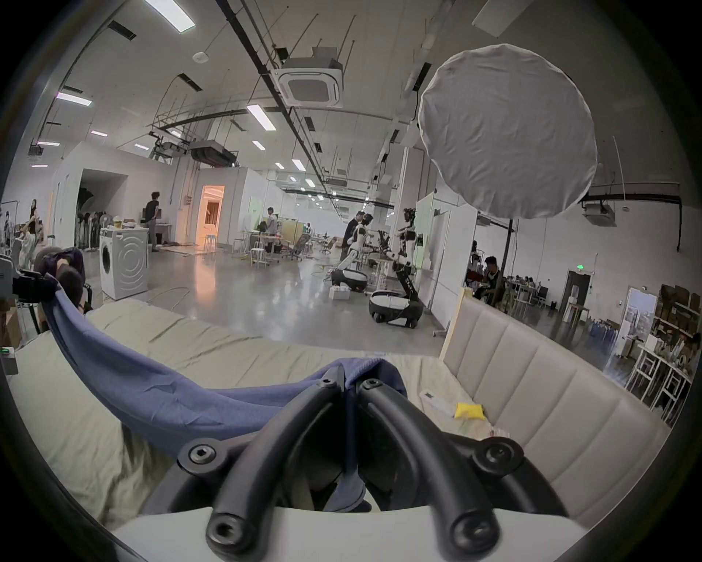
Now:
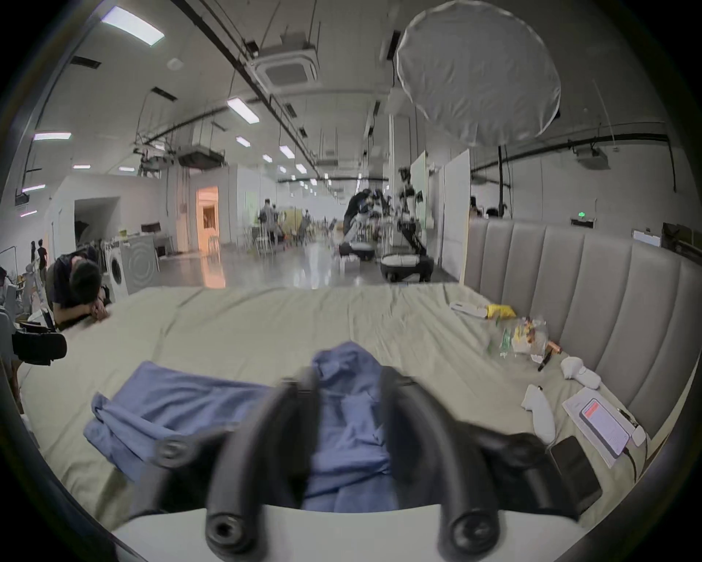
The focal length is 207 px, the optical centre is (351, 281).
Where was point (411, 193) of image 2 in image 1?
[412, 236]
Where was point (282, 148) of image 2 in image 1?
[294, 160]
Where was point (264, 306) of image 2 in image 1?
[234, 363]
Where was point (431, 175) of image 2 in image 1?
[436, 215]
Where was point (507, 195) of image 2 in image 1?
[510, 240]
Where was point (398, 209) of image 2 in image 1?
[396, 251]
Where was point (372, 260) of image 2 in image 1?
[362, 292]
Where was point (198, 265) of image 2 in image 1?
[191, 261]
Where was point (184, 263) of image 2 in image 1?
[177, 258]
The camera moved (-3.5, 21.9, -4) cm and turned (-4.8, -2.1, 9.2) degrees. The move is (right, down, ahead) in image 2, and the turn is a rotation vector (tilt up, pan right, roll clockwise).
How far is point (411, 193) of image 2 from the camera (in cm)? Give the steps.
Same point in image 1: (412, 236)
Lens distortion: too large to triangulate
Depth by eye ≈ 233.7 cm
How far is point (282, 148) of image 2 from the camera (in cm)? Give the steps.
Same point in image 1: (294, 160)
Lens distortion: too large to triangulate
Depth by eye ≈ 619.9 cm
